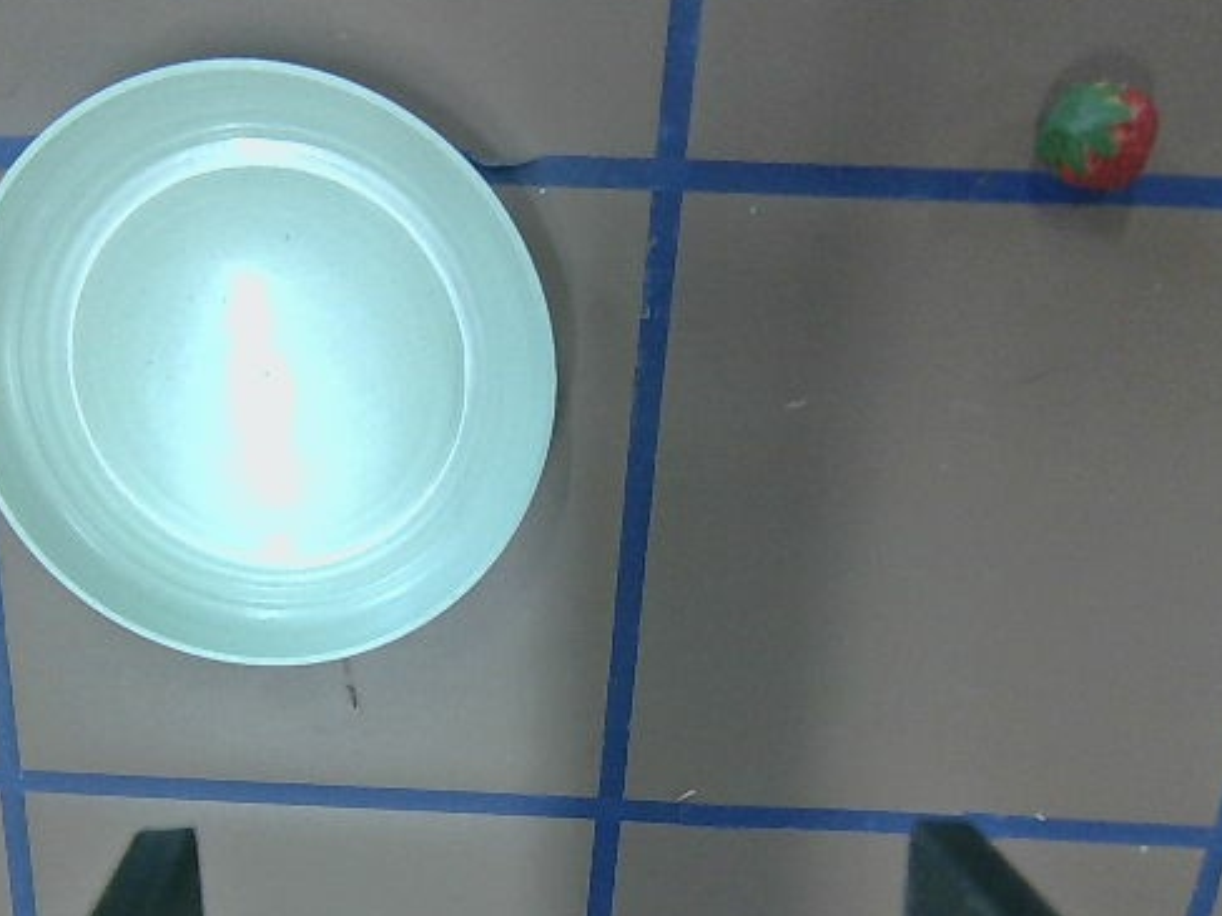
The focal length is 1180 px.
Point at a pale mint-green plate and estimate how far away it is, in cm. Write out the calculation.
Pixel: (254, 337)
Endpoints: (253, 61), (253, 661)
Size in the image = 661 - 61 = 600 px
True size ~ 19.5 cm
Depth = focal length * true size / size in the image = 1180 * 19.5 / 600 = 38.4 cm
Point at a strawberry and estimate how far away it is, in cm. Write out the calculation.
Pixel: (1102, 126)
Endpoints: (1047, 118), (1147, 151)
Size in the image = sqrt((1147 - 1047)**2 + (151 - 118)**2) = 105 px
True size ~ 3.0 cm
Depth = focal length * true size / size in the image = 1180 * 3.0 / 105 = 33.7 cm
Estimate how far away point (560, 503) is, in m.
0.417
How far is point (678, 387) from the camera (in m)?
0.401
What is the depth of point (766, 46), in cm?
36.3
